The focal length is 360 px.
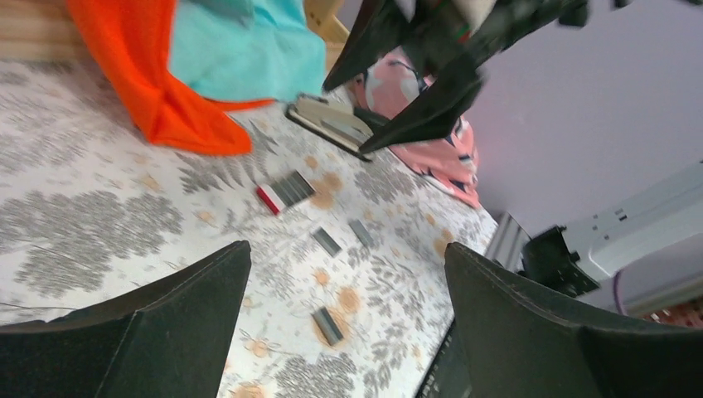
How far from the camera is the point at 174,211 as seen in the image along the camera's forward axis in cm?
32.5

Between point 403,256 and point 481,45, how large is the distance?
298 millimetres

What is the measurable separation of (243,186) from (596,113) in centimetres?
64.1

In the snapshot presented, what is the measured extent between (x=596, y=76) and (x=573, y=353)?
0.735m

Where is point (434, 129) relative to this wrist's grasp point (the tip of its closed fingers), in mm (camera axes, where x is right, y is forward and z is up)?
(69, 141, 78)

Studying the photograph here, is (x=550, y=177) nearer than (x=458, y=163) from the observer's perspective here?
No

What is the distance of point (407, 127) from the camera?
27.1cm

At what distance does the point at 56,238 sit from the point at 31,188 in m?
0.047

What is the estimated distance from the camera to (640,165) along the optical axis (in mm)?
645

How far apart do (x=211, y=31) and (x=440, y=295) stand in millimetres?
445

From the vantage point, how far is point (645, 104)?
610 mm

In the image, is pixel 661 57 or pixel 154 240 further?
pixel 661 57

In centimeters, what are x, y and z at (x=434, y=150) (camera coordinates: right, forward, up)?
(14.2, 62.4, 9.1)

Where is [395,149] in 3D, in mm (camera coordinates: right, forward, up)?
(75, 633, 94)

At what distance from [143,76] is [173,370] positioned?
318 mm

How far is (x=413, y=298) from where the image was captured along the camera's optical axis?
445 millimetres

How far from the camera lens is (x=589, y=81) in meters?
0.637

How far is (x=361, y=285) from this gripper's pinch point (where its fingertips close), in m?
0.268

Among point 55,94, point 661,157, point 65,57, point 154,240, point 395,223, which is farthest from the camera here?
point 661,157

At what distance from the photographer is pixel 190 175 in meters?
0.359

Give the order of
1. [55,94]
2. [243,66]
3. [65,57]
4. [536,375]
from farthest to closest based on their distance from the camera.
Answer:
[243,66] → [65,57] → [55,94] → [536,375]

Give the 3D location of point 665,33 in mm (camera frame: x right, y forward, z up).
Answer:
(499, 565, 270)

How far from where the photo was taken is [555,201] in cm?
73.8

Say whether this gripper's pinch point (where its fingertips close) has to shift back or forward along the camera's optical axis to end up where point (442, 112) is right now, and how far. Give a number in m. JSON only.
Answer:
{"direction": "forward", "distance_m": 0.104}

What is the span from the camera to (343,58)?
0.293 meters

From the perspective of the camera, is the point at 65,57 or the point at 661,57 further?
the point at 661,57

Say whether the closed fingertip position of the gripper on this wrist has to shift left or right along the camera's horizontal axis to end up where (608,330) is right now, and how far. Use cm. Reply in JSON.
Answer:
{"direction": "right", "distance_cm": 4.4}
